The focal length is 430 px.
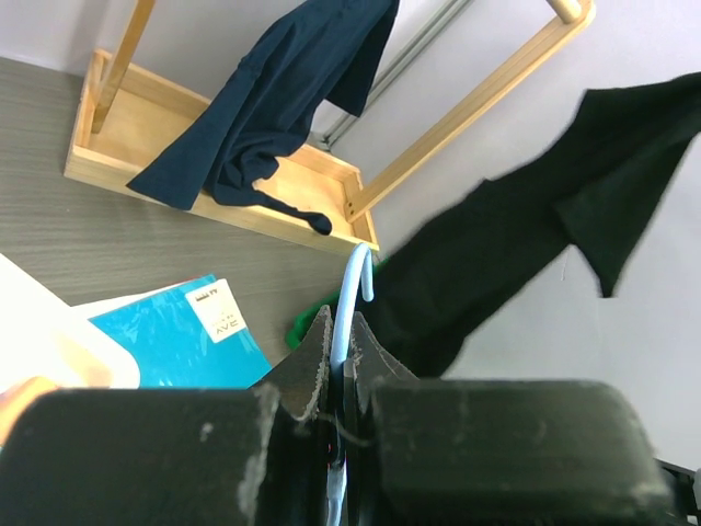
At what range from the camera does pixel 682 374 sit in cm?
69.6

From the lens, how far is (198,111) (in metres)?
0.798

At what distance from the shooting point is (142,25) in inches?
21.02

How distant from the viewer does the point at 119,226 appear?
0.607 meters

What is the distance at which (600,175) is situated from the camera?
1.493 feet

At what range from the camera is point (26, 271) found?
0.501 m

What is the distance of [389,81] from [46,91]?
2.271 ft

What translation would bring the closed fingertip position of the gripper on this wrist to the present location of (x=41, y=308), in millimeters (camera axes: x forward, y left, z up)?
(103, 181, -7)

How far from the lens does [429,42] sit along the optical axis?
37.43 inches

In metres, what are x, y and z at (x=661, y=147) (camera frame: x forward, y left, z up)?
(0.418, -0.305, 0.116)

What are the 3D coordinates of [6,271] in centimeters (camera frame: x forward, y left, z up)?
(25.5, 20.7, -0.4)

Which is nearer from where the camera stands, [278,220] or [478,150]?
[278,220]

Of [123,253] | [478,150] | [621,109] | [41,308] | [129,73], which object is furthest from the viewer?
[478,150]

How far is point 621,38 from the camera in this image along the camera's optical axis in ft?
2.373

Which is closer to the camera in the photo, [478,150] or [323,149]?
[478,150]

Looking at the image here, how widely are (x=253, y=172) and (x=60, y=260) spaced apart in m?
0.319

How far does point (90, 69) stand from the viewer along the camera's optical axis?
2.131ft

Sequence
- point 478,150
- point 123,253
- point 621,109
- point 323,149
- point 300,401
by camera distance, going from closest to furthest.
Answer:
point 300,401
point 621,109
point 123,253
point 478,150
point 323,149

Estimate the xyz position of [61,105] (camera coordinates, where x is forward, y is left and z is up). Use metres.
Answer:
(0.644, 0.439, 0.242)

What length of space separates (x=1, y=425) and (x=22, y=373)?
1.35 inches

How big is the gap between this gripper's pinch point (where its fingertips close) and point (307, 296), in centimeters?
63.9

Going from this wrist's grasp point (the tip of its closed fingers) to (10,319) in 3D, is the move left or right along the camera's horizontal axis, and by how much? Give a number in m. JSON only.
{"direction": "left", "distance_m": 0.203}

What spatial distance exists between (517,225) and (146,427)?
1.765ft

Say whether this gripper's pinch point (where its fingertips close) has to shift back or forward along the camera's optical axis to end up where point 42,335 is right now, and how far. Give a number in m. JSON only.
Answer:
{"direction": "forward", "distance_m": 0.109}

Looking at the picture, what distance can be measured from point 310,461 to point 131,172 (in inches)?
25.74

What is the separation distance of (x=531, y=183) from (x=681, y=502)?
0.403 m
